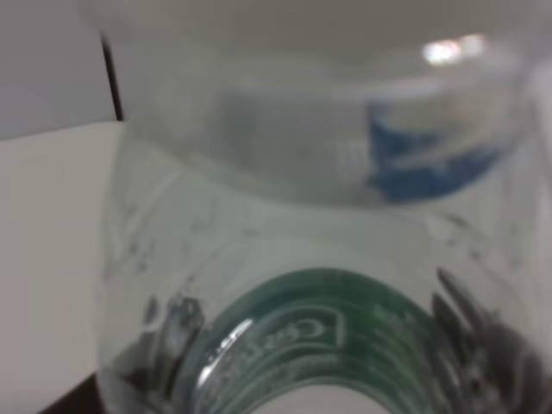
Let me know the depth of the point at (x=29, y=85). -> About 30.3 cm.
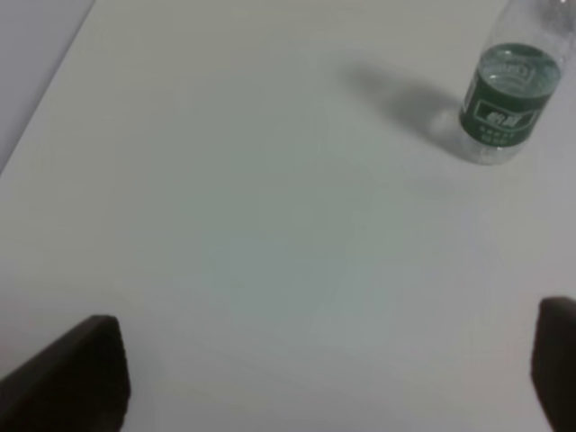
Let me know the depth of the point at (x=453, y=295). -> About 36.8 cm.
